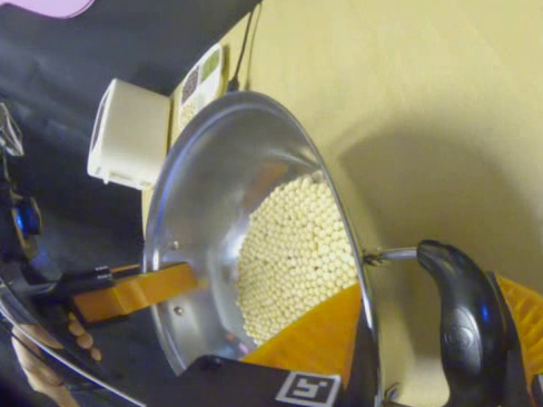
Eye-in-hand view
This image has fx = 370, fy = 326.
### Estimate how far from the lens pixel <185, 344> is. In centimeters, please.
30.1 centimeters from the camera.

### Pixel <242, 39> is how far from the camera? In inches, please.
24.4 inches.

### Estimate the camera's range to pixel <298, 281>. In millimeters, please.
Its depth is about 252 millimeters.

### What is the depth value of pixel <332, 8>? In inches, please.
It's about 17.0 inches away.

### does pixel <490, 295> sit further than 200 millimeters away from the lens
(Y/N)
N.

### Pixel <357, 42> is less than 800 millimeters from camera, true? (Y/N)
Y.

